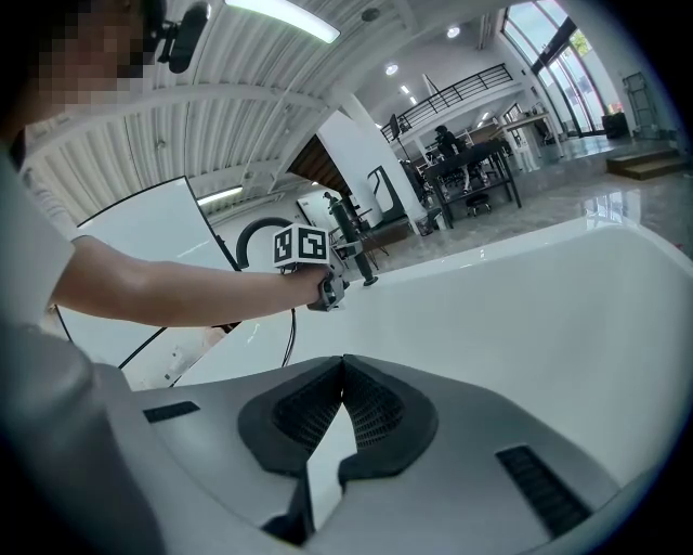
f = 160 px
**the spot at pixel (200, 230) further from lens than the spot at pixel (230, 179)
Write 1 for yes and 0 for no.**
0

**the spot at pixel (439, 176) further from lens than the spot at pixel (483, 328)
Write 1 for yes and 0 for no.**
1

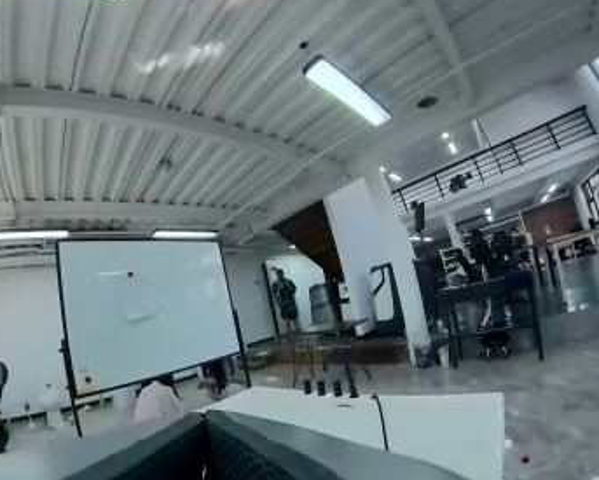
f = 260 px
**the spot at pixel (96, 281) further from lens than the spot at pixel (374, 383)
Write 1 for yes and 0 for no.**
0

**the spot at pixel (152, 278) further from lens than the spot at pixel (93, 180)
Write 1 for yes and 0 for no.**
0

